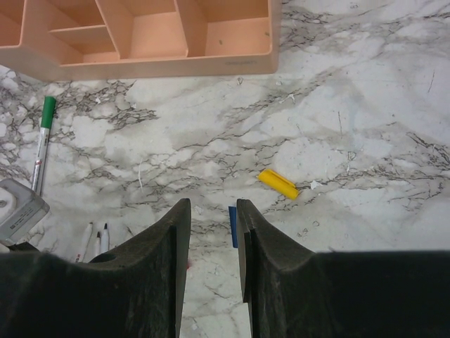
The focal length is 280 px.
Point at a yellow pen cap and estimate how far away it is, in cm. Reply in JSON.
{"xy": [274, 179], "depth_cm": 26.7}
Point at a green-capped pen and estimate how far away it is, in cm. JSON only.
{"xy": [50, 102], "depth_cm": 35.9}
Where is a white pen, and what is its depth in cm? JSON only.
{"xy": [105, 235], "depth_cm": 32.7}
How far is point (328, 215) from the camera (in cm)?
26.0
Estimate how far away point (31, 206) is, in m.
0.213
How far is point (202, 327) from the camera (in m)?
0.288
